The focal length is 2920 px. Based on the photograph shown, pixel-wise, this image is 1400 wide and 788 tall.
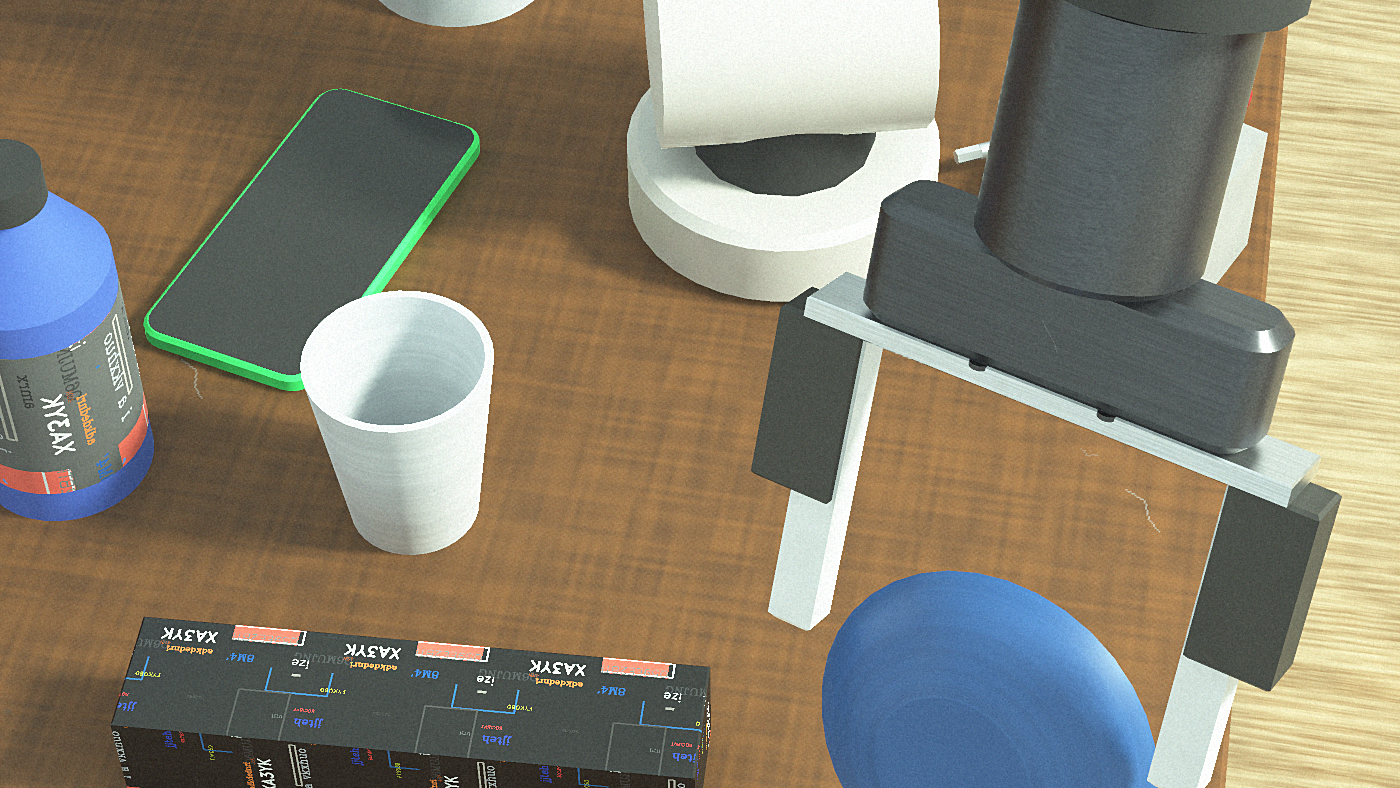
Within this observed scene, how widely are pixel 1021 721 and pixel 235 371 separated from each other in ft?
1.460

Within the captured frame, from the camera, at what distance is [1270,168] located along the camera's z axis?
1.161 metres

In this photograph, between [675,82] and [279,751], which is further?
[675,82]

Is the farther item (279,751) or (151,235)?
(151,235)

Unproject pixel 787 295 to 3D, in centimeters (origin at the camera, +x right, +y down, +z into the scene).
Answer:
(3.3, -3.7, 110.5)

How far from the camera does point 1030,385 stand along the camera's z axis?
69.4 centimetres

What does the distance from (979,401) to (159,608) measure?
306 millimetres

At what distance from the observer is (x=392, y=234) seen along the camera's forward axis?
1127 millimetres

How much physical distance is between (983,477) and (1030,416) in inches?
1.38

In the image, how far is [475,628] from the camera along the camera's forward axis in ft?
3.310

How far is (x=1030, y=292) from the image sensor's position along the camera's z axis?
68.3 cm

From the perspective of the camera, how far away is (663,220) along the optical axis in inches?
43.53

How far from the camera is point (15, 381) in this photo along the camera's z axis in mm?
988

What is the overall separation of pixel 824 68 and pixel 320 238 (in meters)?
0.215

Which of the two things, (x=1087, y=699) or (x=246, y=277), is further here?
(x=246, y=277)

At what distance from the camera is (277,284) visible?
3.640ft

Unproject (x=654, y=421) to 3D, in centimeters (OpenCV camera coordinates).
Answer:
(-1.7, 1.0, 107.3)
